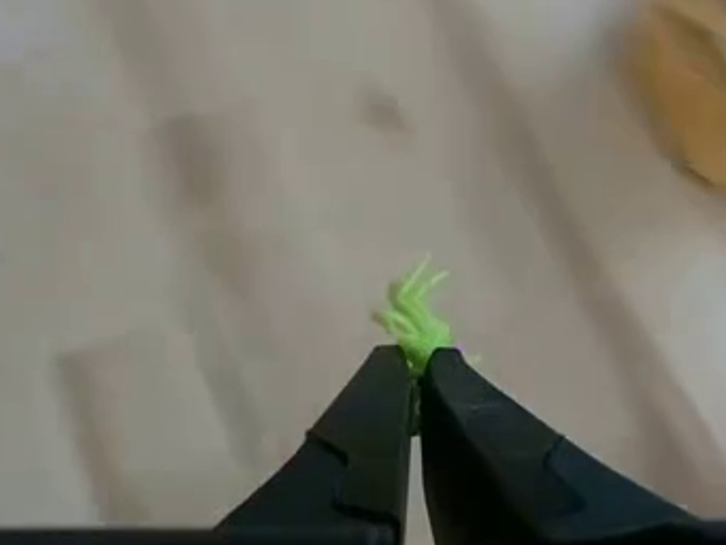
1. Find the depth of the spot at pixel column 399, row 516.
Estimated at 0.062 m.
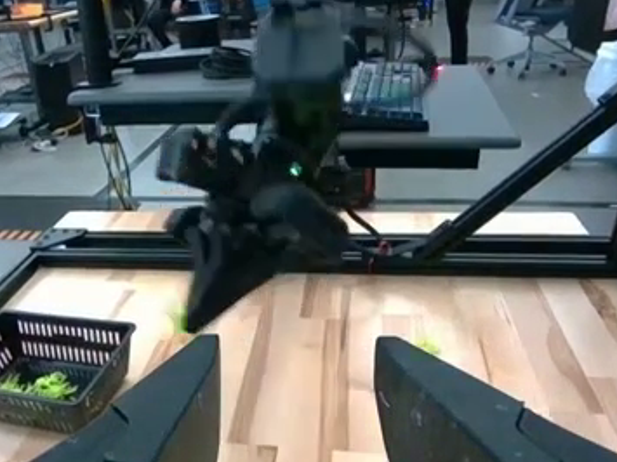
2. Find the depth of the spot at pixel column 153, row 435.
Estimated at 0.064 m.
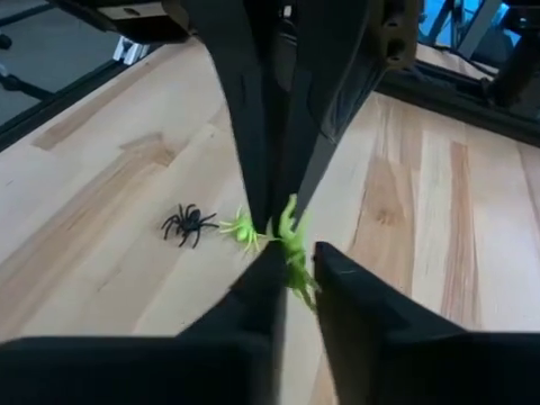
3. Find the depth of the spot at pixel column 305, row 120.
Estimated at 0.104 m.
